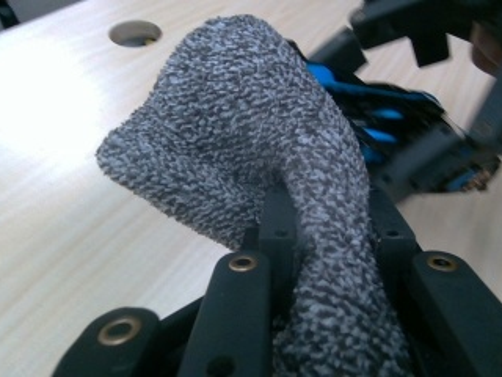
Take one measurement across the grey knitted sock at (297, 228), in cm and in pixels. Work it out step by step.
Physical span ≈ 9.7 cm
Edges: (164, 69), (407, 359)
Span in the image = √((407 - 164)² + (359 - 69)²) = 378 px
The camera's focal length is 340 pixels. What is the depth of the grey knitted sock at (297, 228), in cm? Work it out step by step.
Depth = focal length · physical span / span in the image = 340 · 9.7 / 378 = 8.7 cm
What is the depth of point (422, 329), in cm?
6.7
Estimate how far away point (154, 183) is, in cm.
9.4
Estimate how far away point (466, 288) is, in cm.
6.2
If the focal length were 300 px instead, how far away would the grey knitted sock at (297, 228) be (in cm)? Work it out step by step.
Depth = focal length · physical span / span in the image = 300 · 9.7 / 378 = 7.7 cm
